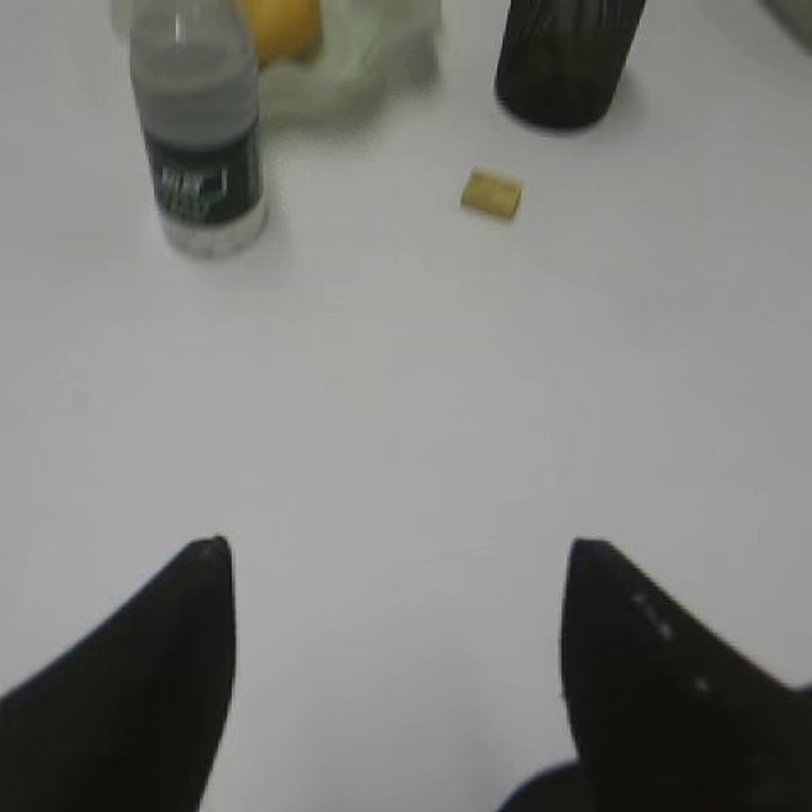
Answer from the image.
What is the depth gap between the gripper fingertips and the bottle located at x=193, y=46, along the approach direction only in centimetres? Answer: 29.9
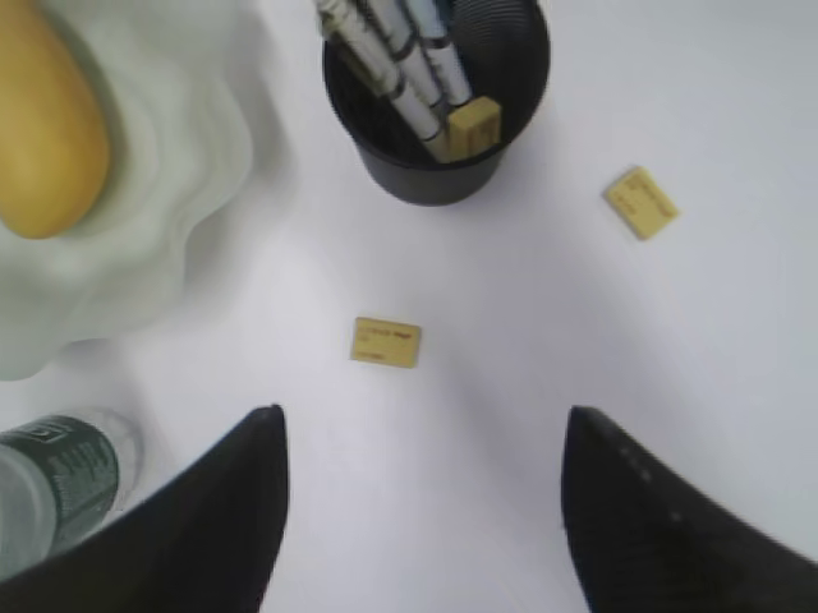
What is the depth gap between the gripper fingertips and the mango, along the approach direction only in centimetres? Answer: 18.1
